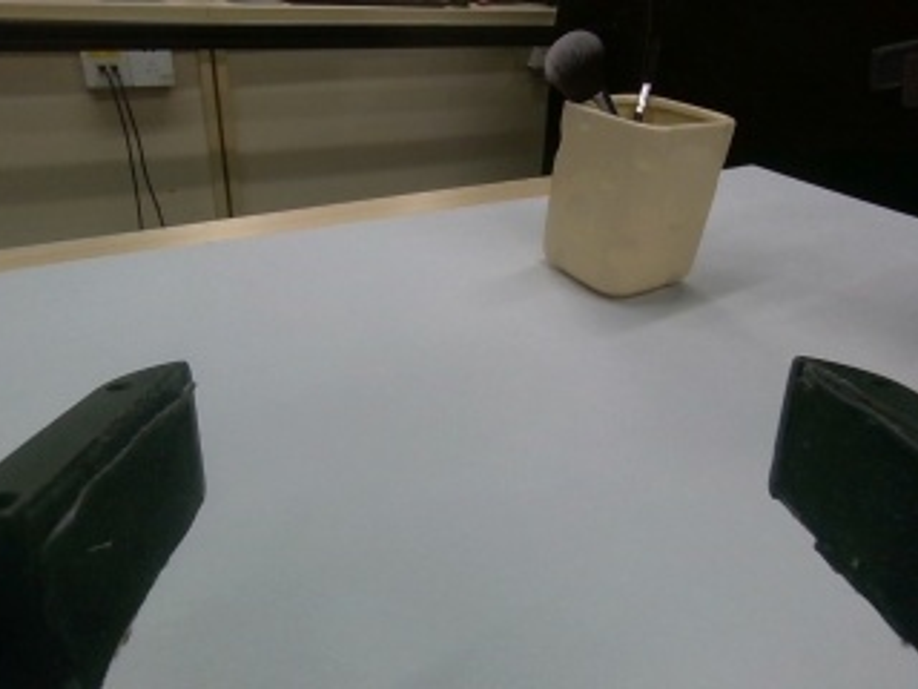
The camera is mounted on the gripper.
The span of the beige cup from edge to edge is 97 millimetres.
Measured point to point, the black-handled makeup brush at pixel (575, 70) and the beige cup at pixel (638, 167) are 71 millimetres apart.
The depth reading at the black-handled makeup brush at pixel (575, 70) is 364 millimetres.
